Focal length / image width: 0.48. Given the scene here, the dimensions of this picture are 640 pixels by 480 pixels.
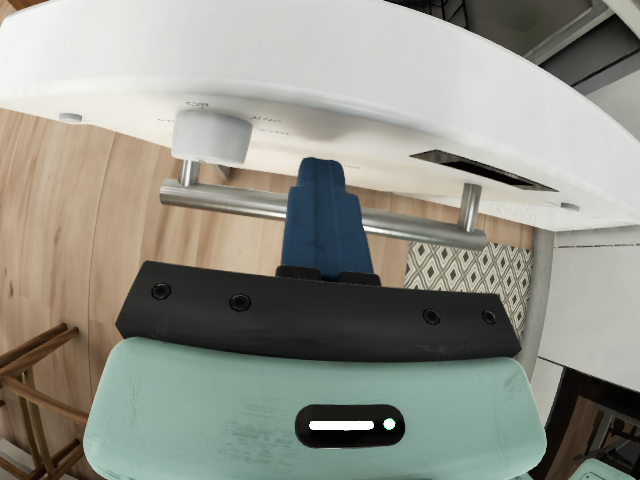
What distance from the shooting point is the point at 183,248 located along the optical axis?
860 millimetres

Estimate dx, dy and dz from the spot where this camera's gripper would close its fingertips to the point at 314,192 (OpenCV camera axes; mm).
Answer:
(-1, 10, -35)

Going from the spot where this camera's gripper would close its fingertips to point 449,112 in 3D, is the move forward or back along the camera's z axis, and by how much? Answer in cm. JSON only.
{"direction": "back", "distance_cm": 4.9}

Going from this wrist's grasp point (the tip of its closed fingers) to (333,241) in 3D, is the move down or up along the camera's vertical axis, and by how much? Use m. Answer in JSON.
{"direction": "down", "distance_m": 0.029}

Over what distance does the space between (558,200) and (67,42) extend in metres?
0.301

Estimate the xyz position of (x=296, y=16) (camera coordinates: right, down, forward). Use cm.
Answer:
(-0.8, -8.1, 9.0)

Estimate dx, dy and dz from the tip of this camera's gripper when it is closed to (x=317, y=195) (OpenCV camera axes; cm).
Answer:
(0.0, 1.1, -3.5)

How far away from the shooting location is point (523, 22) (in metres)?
0.246

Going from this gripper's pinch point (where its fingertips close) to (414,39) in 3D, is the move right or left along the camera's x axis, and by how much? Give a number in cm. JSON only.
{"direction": "right", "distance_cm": 3.7}

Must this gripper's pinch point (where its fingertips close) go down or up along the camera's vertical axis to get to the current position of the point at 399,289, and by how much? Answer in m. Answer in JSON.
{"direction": "down", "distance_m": 0.040}

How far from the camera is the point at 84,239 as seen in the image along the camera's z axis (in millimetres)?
811

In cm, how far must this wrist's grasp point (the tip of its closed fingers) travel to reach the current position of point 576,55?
32.8

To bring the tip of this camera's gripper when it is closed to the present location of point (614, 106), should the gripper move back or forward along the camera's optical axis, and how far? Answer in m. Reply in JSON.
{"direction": "forward", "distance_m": 0.041}

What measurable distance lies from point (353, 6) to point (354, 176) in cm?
37.4

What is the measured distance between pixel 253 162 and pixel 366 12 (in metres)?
0.426

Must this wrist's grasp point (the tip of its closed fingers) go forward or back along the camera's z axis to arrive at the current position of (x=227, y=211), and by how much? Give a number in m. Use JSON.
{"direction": "forward", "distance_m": 0.079}

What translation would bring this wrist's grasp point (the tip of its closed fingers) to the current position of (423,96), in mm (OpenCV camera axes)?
(39, -24, -51)

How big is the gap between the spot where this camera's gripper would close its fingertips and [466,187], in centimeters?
16.7

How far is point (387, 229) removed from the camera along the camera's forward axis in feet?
0.791

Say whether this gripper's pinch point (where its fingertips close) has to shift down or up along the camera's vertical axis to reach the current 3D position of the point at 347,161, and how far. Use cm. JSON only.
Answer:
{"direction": "up", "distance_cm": 4.6}
